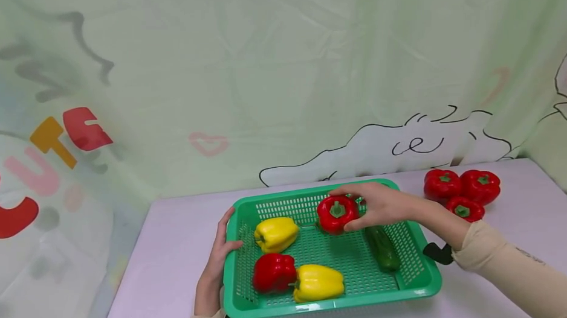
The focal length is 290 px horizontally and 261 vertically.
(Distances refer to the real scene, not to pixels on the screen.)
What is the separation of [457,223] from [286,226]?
33.0cm

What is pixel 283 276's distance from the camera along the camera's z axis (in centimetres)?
49.6

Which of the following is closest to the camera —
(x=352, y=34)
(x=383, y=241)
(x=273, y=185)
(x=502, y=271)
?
(x=502, y=271)

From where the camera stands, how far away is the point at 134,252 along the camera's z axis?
2.221ft

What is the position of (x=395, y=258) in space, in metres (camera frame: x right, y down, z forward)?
(0.214, 0.211, 0.528)

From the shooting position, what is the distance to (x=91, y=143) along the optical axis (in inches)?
23.51

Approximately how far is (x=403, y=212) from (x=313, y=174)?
14.24 inches

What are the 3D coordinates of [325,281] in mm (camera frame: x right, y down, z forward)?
(74, 238, 484)

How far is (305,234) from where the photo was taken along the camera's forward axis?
626mm

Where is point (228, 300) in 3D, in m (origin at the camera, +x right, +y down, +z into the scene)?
(-0.090, 0.254, 0.455)

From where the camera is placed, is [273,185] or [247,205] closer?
[247,205]

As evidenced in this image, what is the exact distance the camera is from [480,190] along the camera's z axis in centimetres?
56.8

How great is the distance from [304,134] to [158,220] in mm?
462

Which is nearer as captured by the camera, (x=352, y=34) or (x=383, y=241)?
(x=352, y=34)

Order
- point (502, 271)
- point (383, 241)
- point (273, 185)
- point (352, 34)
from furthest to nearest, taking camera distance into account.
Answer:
1. point (273, 185)
2. point (383, 241)
3. point (352, 34)
4. point (502, 271)

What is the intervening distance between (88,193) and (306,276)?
17.91 inches

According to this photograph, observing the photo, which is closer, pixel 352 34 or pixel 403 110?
pixel 352 34

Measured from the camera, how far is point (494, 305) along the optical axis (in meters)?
0.463

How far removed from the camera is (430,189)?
60.0cm

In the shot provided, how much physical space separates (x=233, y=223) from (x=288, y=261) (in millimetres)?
142

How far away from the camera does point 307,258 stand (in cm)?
58.8

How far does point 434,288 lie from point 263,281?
28.0 cm

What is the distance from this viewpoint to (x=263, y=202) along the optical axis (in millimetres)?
619
